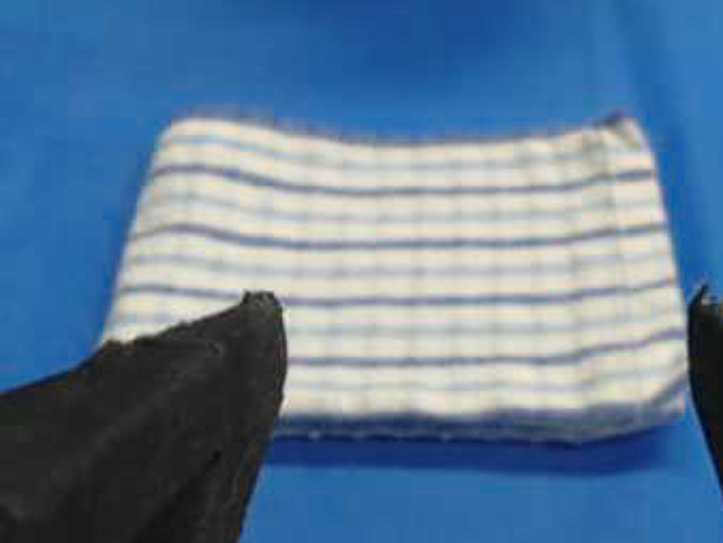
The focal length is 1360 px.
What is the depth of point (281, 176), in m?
0.482
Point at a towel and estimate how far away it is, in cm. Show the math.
Pixel: (471, 287)
Opposite edges: (119, 275), (677, 278)
Apparent size = √((677 − 119)² + (278 − 275)²) = 558 px
Actual size ≈ 18.2 cm
Depth = focal length × actual size / apparent size = 1360 × 18.2 / 558 = 44.4 cm
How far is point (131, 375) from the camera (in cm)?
12.4
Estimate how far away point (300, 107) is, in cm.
51.9
